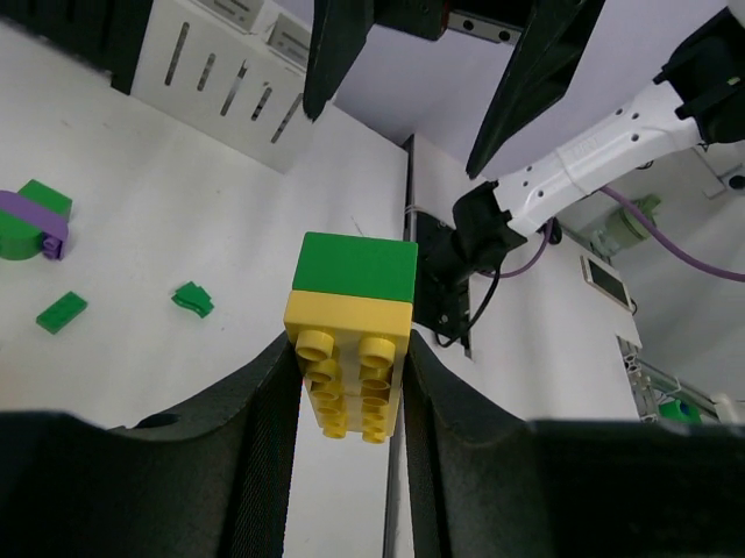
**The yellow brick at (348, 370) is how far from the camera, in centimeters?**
13.1 centimeters

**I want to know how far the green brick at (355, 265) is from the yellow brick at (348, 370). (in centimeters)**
3.1 centimeters

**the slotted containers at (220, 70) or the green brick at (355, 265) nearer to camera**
the green brick

